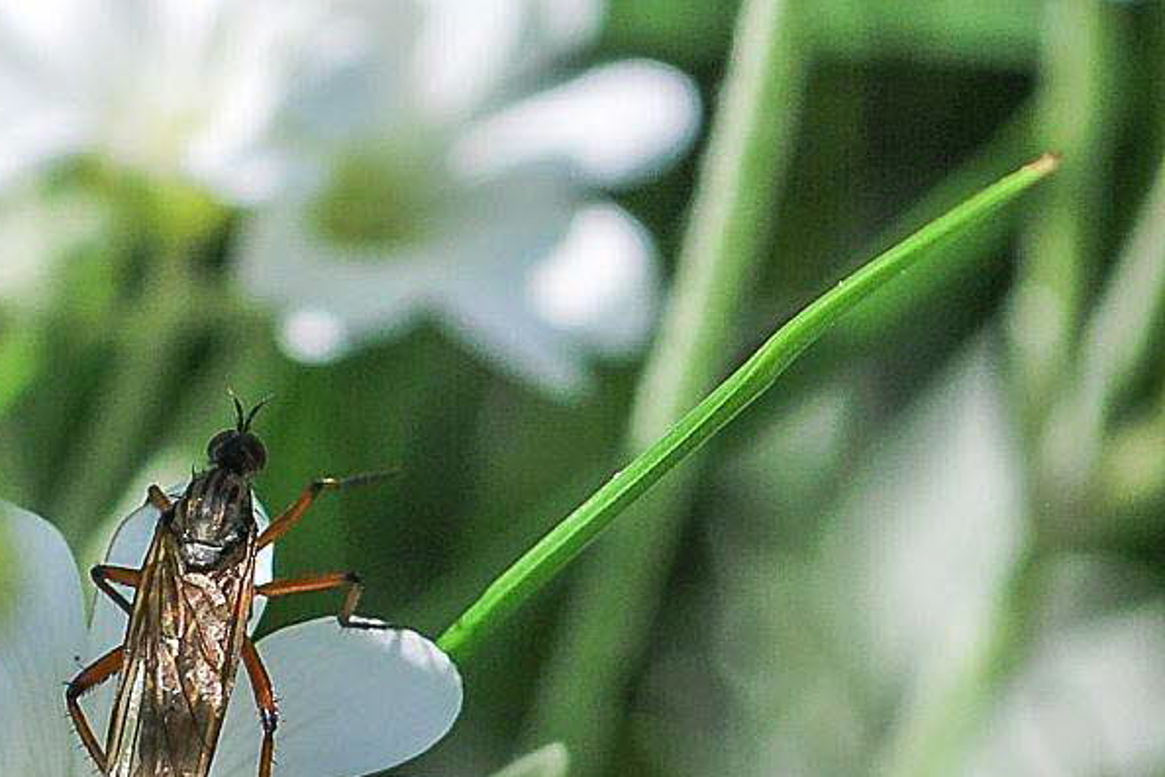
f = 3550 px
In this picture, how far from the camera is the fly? 8 cm
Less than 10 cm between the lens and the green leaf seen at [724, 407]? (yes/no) Yes
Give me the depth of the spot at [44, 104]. 10 cm
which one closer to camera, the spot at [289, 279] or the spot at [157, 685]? The spot at [157, 685]
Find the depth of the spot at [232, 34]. 10 cm
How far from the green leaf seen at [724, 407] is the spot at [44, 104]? 3 cm
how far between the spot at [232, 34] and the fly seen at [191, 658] 3 cm
